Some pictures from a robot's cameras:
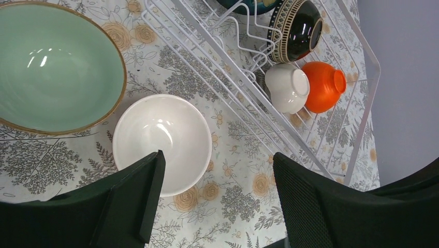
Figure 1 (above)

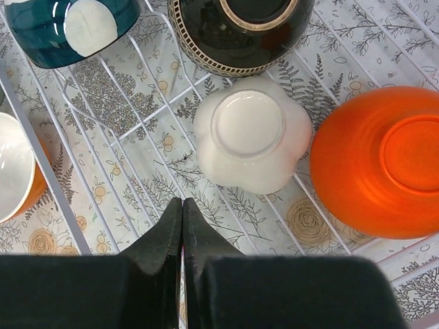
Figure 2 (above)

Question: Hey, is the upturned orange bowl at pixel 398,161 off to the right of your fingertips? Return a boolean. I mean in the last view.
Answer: True

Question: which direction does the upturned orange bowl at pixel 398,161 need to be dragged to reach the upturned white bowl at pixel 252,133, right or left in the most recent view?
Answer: Left

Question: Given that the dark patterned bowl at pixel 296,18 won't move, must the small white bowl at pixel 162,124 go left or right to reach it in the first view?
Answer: Right

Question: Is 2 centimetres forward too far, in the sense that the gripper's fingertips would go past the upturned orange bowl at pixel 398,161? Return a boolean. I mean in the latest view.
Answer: False

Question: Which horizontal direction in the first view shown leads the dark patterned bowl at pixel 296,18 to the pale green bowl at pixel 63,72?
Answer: Left

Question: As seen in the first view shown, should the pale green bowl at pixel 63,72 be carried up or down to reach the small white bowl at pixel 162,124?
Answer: Down

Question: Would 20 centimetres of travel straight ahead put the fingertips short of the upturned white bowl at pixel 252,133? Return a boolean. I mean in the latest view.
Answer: False

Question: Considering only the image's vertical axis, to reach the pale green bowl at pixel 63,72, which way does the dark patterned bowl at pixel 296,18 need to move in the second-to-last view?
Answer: Down

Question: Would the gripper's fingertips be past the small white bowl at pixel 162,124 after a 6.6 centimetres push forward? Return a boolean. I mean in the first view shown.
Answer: False

